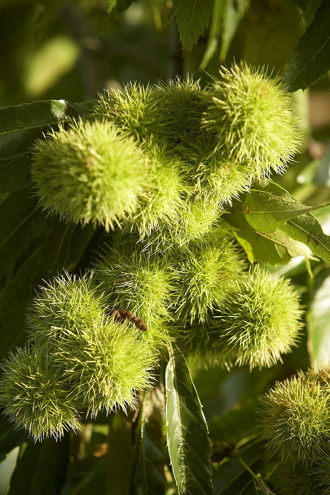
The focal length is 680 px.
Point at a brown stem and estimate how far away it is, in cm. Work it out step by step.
Pixel: (130, 318)
Endpoints: (112, 309), (147, 327)
Apparent size = sqrt((147 - 112)**2 + (327 - 309)**2) = 39 px
Real size ~ 2.3 cm
Distance = focal length * real size / apparent size = 680 * 2.3 / 39 = 40.1 cm
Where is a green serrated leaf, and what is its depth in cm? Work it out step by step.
Pixel: (265, 209)
Endpoints: (225, 216), (319, 207)
Apparent size = sqrt((319 - 225)**2 + (216 - 207)**2) = 94 px
Real size ~ 5.7 cm
Distance = focal length * real size / apparent size = 680 * 5.7 / 94 = 41.2 cm
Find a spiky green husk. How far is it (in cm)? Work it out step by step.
Pixel: (89, 173)
Endpoints: (33, 158), (147, 188)
Apparent size = sqrt((147 - 33)**2 + (188 - 158)**2) = 118 px
Real size ~ 6.0 cm
Distance = focal length * real size / apparent size = 680 * 6.0 / 118 = 34.6 cm
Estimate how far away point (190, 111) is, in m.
0.38
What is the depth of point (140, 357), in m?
0.38
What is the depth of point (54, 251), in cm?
46.6
